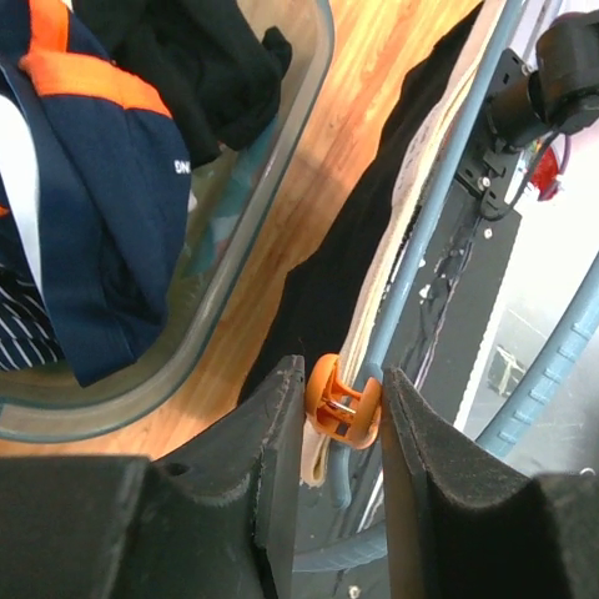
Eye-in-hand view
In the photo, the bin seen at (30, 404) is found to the left of the gripper.
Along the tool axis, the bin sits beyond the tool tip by 4.1 cm.
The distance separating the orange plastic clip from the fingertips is 1.8 cm.
